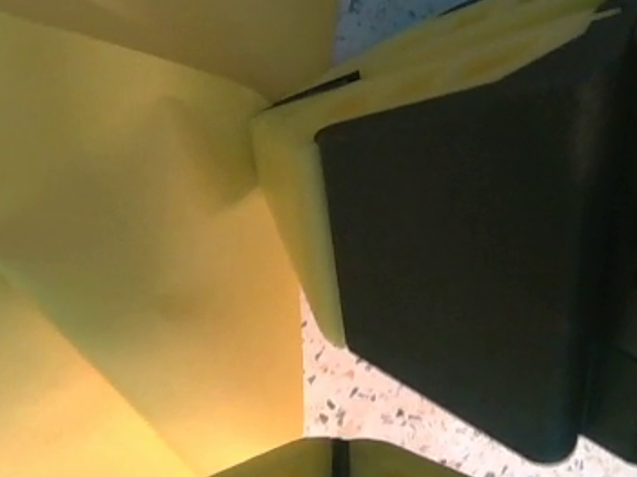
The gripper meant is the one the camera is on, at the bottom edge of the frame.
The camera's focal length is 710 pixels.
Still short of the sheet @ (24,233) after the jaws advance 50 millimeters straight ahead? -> nope
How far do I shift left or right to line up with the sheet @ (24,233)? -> 5.1 centimeters left
